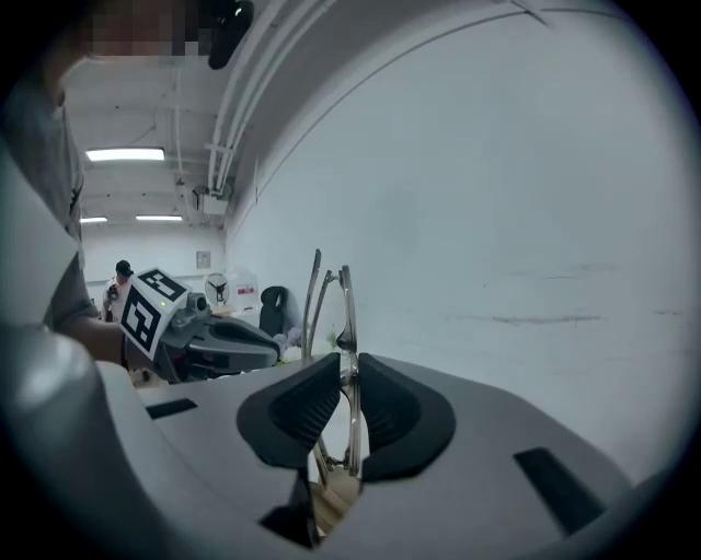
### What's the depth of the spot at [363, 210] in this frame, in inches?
around 23.1 inches

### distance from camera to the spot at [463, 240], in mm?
around 369 millimetres

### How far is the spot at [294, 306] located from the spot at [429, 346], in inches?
around 32.9 inches

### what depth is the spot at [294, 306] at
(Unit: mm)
around 1022 millimetres

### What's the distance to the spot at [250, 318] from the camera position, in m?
around 1.589 metres

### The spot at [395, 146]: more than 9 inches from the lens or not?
yes

